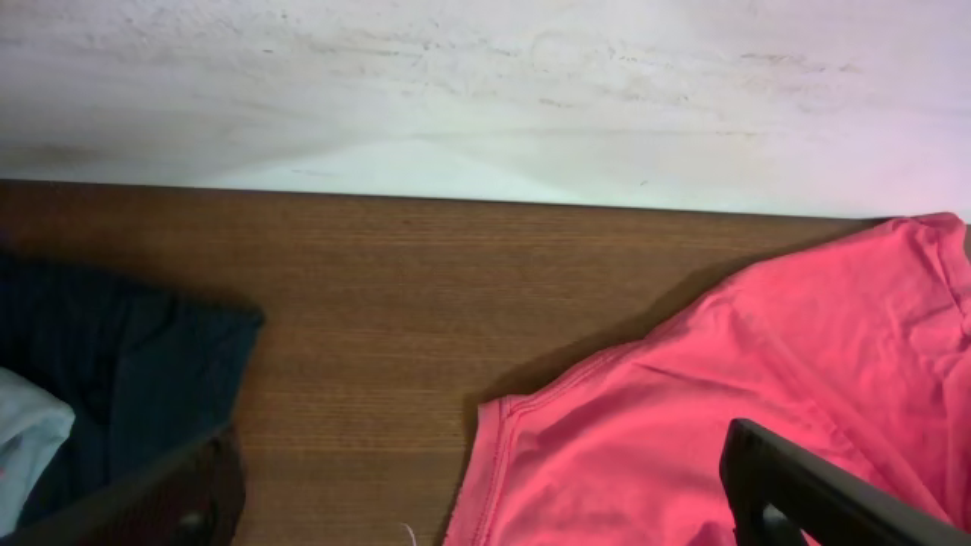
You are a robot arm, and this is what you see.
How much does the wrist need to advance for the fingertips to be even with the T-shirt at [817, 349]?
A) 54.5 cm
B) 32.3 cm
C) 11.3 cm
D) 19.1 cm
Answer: D
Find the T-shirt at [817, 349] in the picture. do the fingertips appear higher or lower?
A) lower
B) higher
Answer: A
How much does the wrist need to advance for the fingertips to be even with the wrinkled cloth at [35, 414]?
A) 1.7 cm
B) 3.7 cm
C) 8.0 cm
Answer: C
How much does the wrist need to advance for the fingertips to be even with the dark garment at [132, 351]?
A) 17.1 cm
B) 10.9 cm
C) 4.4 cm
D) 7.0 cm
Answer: B
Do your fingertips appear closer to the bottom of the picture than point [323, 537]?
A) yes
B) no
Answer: B
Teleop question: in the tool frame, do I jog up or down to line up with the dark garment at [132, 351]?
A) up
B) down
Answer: B
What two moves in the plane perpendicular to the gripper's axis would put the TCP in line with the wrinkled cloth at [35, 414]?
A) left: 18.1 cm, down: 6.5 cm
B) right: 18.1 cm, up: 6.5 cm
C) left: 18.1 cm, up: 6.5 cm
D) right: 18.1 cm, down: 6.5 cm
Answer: A
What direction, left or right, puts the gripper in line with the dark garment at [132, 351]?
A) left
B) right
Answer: A
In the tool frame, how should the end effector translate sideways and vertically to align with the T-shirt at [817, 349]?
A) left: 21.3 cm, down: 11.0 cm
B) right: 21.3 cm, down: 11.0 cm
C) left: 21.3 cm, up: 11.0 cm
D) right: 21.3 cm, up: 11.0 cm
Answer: B
